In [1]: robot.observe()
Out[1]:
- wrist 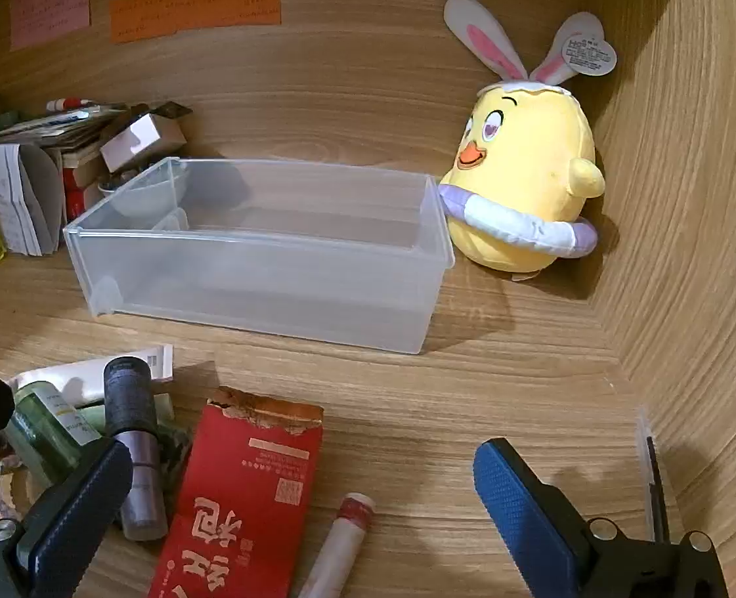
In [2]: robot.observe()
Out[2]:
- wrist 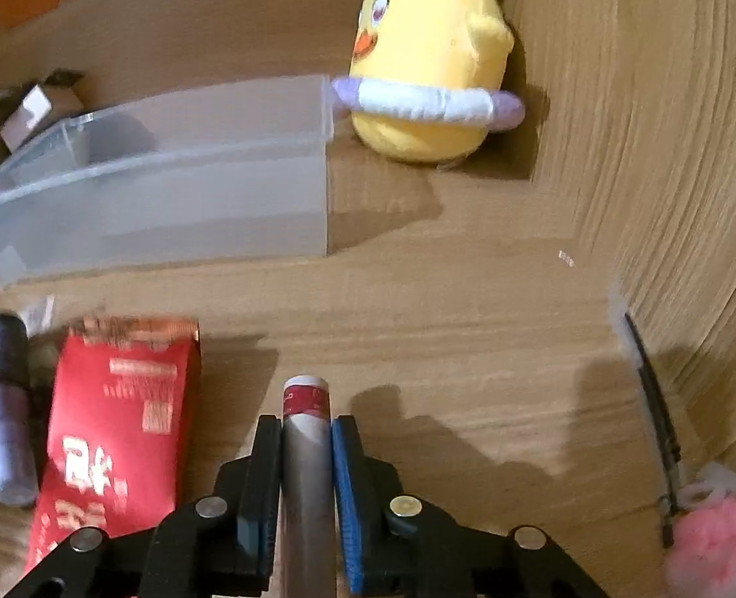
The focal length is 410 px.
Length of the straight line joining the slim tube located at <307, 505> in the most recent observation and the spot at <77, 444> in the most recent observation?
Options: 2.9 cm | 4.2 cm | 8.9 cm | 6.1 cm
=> 8.9 cm
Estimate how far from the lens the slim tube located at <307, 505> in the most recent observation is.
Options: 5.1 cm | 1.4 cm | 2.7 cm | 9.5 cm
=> 9.5 cm
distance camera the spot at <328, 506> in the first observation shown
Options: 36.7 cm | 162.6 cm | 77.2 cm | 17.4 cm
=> 17.4 cm
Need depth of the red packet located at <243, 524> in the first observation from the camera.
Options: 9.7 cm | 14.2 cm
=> 14.2 cm
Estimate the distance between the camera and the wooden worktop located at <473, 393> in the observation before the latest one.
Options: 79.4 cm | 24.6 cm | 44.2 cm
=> 24.6 cm
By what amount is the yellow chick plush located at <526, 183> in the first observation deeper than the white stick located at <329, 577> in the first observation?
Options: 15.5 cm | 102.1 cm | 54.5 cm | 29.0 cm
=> 15.5 cm
